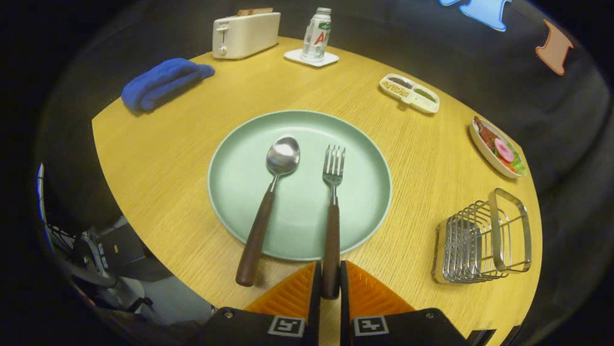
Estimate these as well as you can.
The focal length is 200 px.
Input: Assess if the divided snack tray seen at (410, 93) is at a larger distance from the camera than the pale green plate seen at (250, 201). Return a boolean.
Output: true
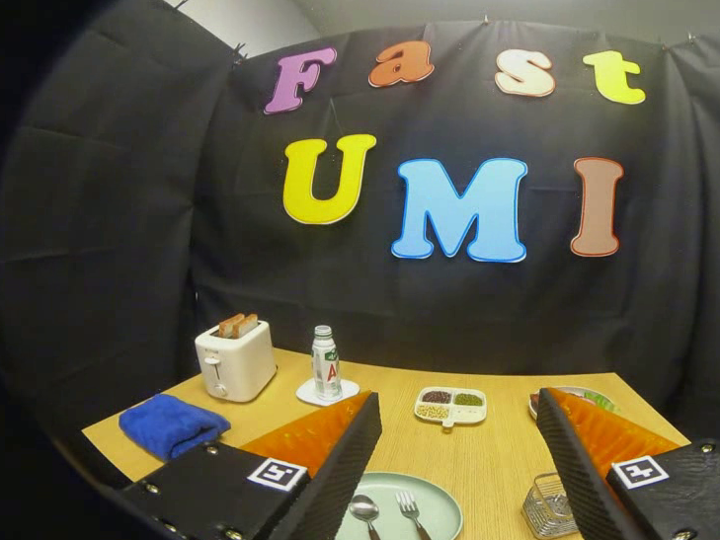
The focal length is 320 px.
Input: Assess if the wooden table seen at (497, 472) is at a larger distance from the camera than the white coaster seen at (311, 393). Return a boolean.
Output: false
